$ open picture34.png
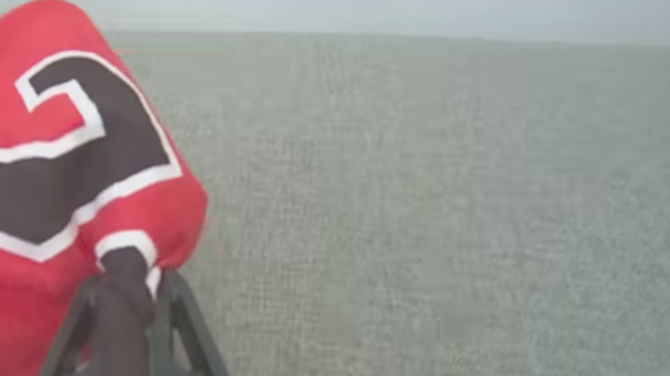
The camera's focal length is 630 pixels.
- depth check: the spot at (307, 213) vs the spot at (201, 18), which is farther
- Farther: the spot at (201, 18)
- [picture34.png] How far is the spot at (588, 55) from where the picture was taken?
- Depth: 34.7 cm.
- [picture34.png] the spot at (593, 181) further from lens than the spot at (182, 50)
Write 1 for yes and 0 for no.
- 0
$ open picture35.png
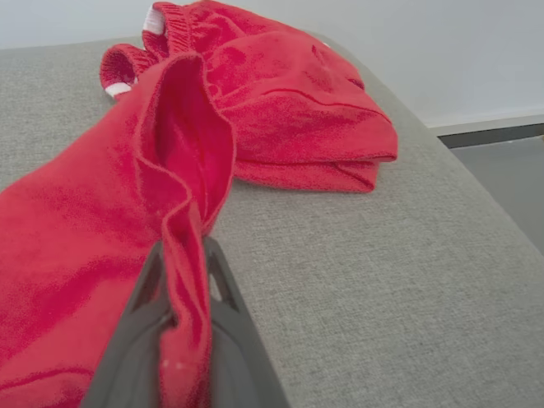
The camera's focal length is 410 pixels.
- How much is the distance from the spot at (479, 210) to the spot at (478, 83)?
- Approximately 62.1 cm.
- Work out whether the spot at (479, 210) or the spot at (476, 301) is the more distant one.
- The spot at (479, 210) is further away.
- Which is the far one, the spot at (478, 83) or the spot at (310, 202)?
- The spot at (478, 83) is the farther one.
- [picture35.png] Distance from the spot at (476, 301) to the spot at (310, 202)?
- Around 9.5 cm, point to point.
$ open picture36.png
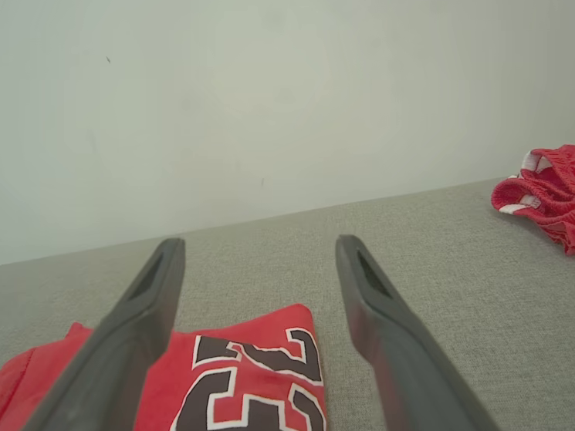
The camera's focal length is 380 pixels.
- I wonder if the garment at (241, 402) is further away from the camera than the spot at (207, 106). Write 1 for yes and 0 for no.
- 0
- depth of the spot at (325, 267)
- Around 34.2 cm.
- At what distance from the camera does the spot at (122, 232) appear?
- It's roughly 70.1 cm from the lens.
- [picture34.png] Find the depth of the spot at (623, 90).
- Approximately 31.7 cm.
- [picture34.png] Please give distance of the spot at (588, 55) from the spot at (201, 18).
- It's about 27.1 cm.
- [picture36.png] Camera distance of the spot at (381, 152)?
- Looks like 62.7 cm.
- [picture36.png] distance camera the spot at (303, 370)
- 20.0 cm from the camera.
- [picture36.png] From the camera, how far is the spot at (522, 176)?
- Roughly 37.0 cm from the viewpoint.
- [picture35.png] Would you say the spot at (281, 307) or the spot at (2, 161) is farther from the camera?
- Farther: the spot at (2, 161)
